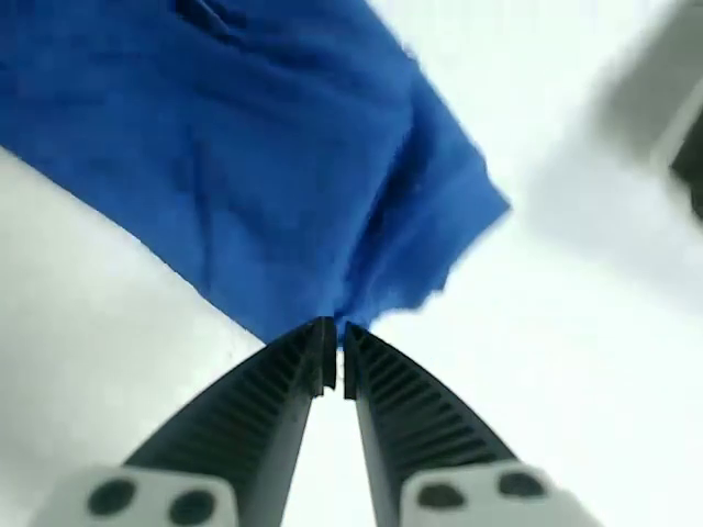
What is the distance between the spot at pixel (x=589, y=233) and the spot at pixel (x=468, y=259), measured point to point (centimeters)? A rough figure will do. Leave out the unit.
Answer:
5
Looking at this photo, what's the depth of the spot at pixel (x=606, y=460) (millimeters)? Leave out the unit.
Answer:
209
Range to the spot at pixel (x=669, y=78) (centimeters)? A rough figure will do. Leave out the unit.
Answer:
17
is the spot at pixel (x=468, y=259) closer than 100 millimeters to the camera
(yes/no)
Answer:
no
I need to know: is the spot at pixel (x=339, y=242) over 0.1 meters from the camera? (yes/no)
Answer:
yes
